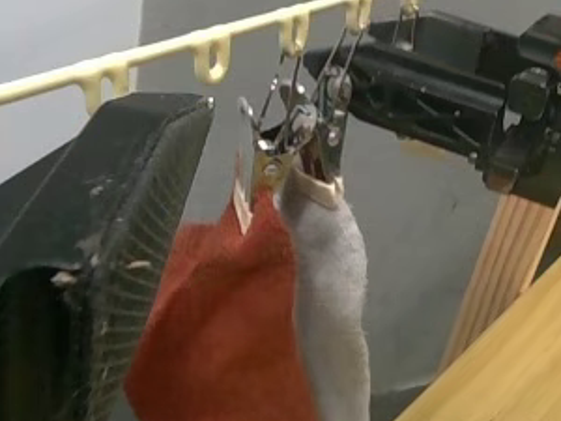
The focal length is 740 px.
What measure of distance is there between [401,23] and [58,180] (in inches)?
7.34

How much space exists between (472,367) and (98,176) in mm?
476

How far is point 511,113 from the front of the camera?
8.62 inches

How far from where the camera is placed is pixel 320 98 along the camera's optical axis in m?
0.219

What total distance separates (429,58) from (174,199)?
0.162 metres

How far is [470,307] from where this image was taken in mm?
631

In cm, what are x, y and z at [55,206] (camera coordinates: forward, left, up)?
(6.9, 2.0, 0.0)

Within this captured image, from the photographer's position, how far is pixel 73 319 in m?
0.066

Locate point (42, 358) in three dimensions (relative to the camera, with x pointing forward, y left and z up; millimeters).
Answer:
(68, 20, -12)

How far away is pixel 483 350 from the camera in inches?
20.59

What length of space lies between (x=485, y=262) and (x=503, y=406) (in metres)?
0.181

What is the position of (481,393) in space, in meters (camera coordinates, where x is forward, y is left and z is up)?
(0.490, -0.133, -0.122)

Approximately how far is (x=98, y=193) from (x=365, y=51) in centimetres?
17.2

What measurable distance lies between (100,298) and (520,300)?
1.770 feet

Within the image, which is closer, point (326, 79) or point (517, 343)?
point (326, 79)

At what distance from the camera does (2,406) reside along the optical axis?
66 mm

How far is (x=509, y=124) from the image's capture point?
221 mm

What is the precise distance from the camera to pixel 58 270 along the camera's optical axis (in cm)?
6.4

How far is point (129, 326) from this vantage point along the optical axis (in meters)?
0.077
